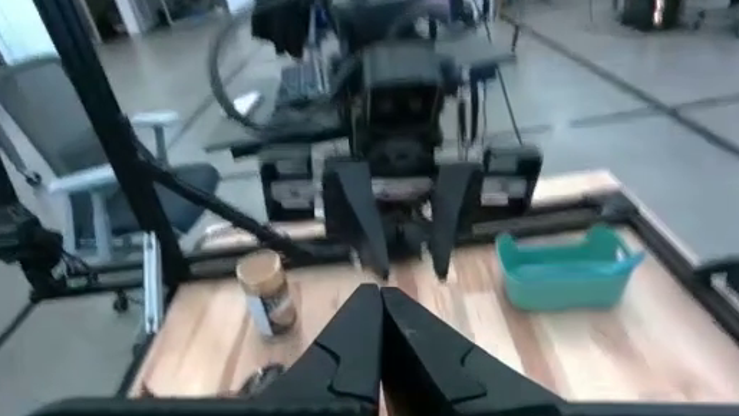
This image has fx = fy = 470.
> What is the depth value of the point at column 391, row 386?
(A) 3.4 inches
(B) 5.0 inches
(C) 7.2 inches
A
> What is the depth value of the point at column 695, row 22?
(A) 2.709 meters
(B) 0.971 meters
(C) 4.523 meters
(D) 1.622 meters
C
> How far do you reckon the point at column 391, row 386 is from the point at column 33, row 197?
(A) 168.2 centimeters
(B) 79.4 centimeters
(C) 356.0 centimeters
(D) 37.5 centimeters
C
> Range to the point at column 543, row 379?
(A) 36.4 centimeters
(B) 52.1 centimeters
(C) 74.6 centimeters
B
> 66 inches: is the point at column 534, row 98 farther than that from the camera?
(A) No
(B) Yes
B
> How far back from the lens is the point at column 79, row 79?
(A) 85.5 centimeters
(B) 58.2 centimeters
B
